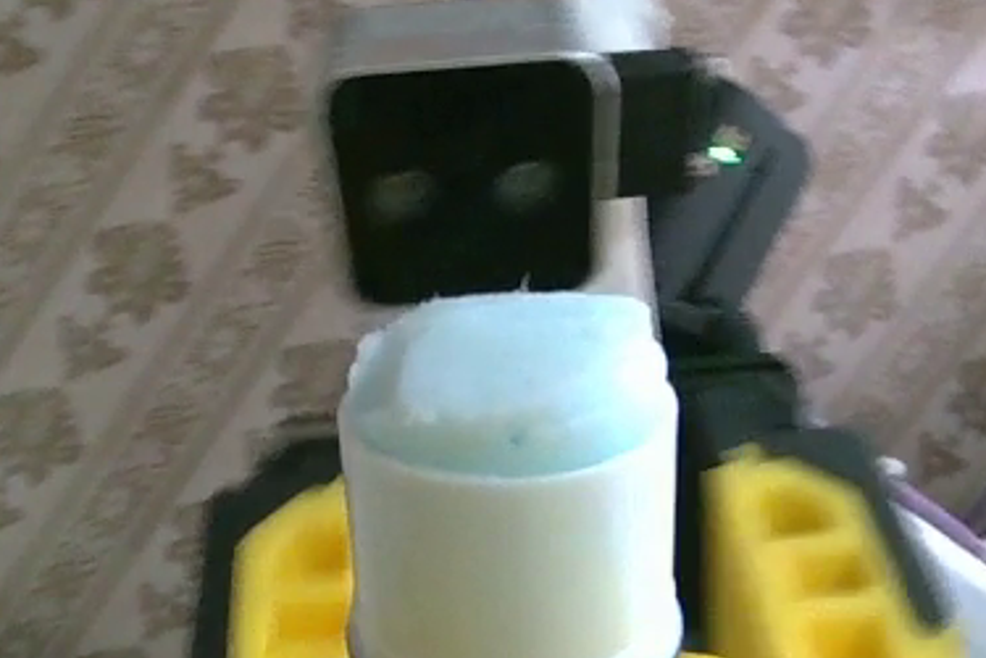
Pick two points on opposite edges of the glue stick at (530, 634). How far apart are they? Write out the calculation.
True size ~ 2.3 cm
Opposite edges: (350, 639), (679, 631)
Size in pixels = sqrt((679 - 350)**2 + (639 - 631)**2) = 329 px
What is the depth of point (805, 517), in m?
0.153
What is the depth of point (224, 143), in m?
0.663
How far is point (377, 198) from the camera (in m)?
0.155
